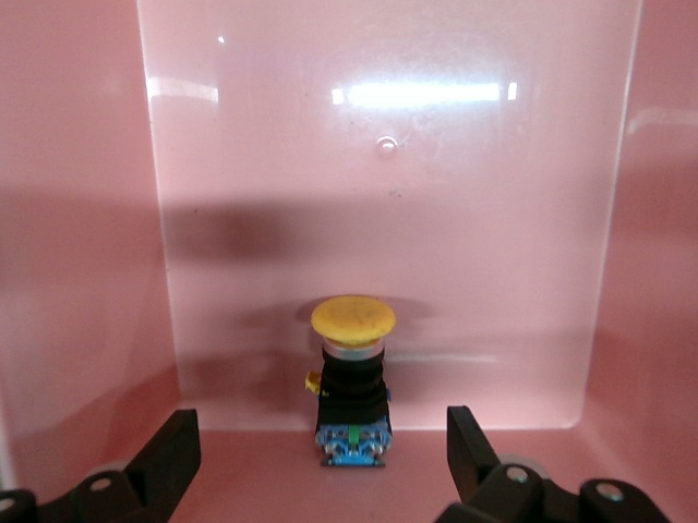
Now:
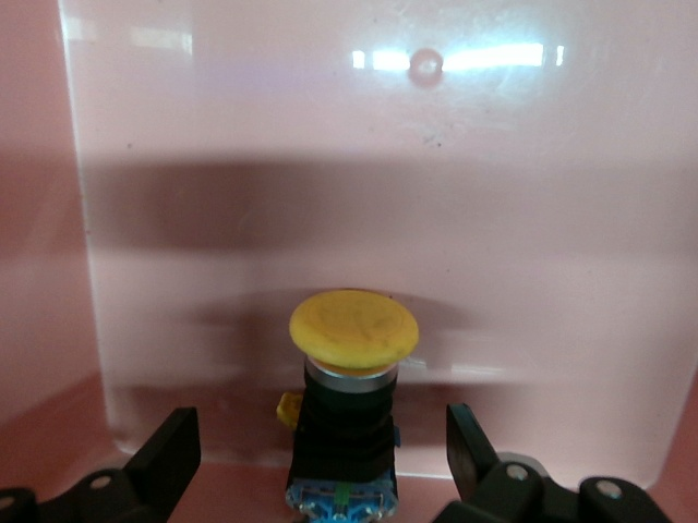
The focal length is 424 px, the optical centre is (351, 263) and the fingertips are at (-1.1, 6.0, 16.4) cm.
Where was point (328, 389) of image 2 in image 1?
[338, 359]
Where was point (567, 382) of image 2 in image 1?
[505, 350]
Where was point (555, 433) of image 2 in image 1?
[501, 387]
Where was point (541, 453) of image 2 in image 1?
[493, 403]
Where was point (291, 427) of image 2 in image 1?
[316, 392]
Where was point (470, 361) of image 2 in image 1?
[435, 339]
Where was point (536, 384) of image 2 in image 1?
[483, 354]
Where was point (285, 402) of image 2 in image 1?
[310, 375]
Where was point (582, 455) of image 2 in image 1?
[523, 404]
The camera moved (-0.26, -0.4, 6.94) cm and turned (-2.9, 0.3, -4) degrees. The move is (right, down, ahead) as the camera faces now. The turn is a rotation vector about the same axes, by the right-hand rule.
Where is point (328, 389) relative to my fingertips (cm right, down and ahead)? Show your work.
Same point in image 1: (338, 359)
Lens distortion: small
Without the rotation = (338, 359) rotated by (2.9, -0.3, 4) degrees = (330, 336)
Disparity in y = 336 − 389 = -53 px
Pixels from centre = 336 − 263 = 73 px
Depth = (focal length × move down − pixels from centre × move ahead) / disparity = (424 × (-0.4) − 73 × 6.94) / (-53) = (-169.6 − 506.62) / (-53) = -676.22 / (-53) = 12.8 cm
Right of the camera = (x − centre x) × depth / focal length = (328 − 351) × 12.8 / 424 = -0.7 cm
Down from the camera = (y − centre y) × depth / focal length = (389 − 263) × 12.8 / 424 = 3.8 cm
From the fingertips = (right, down, depth) − fingertips = (-0.7, 3.8, 12.8) − (-1.1, 6.0, 16.4) = (0.4, -2.2, -3.6) cm
Between the fingers? no
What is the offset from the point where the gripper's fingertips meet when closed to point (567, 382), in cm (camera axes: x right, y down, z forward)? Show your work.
Same point in image 1: (505, 350)
Lens distortion: small
Without the rotation = (505, 350) rotated by (2.9, -0.3, 4) degrees = (495, 338)
Disparity in x = 495 − 567 = -72 px
Pixels from centre = 495 − 351 = 144 px
Depth = (focal length × move right − pixels from centre × move ahead) / disparity = (424 × (-0.26) − 144 × 6.94) / (-72) = (-110.24 − 999.36) / (-72) = -1109.6 / (-72) = 15.4 cm
Right of the camera ≈ 8.0 cm
Down from the camera ≈ 4.4 cm
From the fingertips = (right, down, depth) − fingertips = (8.0, 4.4, 15.4) − (-1.1, 6.0, 16.4) = (9.1, -1.6, -1.0) cm
Between the fingers? no
